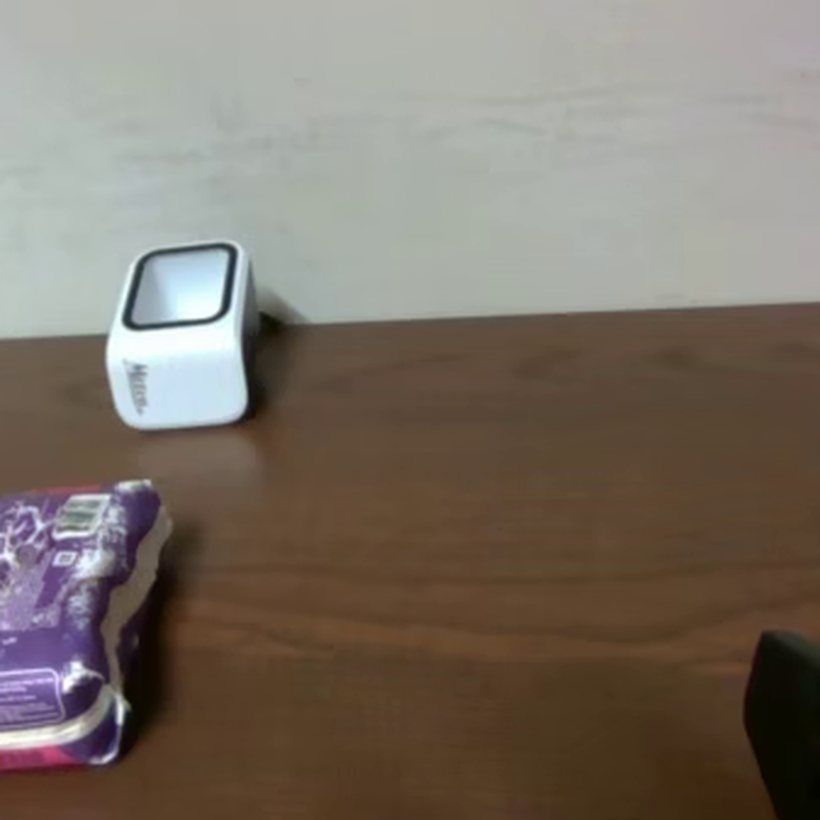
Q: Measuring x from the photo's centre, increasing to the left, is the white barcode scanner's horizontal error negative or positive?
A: positive
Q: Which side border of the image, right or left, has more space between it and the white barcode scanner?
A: right
